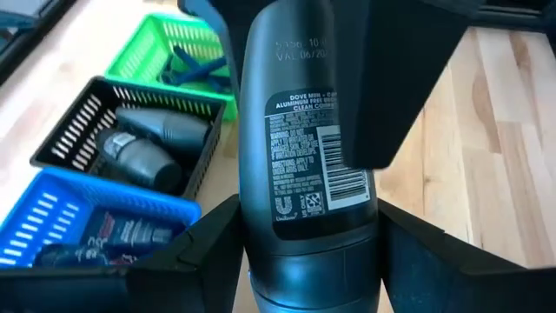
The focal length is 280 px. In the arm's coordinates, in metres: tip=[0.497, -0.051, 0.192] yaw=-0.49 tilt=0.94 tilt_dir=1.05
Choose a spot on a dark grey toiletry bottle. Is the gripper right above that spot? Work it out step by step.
Dark grey toiletry bottle: pixel (308, 148)
Where the gripper would land: (306, 208)
Offset right in the image ≈ -0.003 m
Offset up in the image ≈ 0.001 m
Image right, in the arm's axes = (cos(yaw), sin(yaw)) = (cos(-0.49), sin(-0.49)) = (0.882, -0.471)
Image up, in the arm's axes = (-sin(yaw), cos(yaw)) = (0.471, 0.882)
Move = offset right × image right + offset up × image up = -0.003 × (0.882, -0.471) + 0.001 × (0.471, 0.882) = (-0.002, 0.002) m
Goal = tip + move = (0.497, -0.051) + (-0.002, 0.002) = (0.495, -0.049) m
Length of the move = √((-0.002)² + 0.002²) = 0.003 m
Lined up (within 0.02 m)? 0.003 < 0.02, so yes
